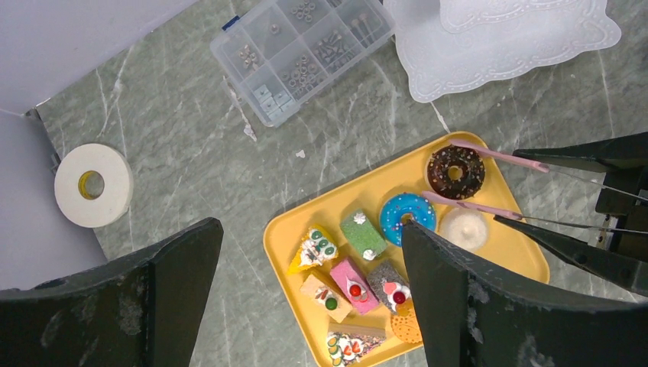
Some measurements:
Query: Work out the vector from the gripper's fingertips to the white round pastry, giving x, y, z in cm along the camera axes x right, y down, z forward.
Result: 17.3, 3.0, 23.8
